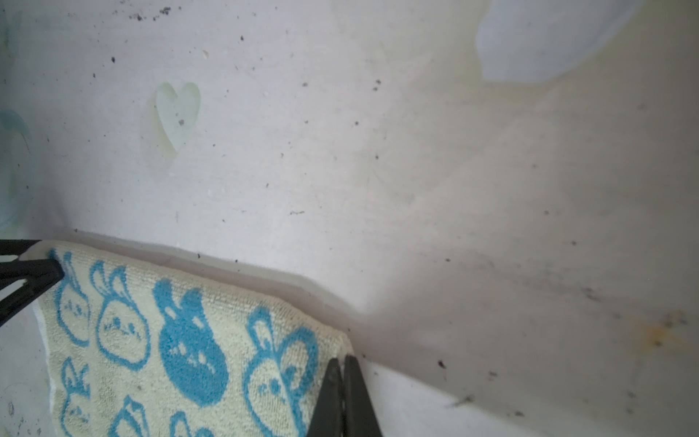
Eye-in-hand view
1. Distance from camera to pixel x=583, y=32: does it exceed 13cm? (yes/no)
No.
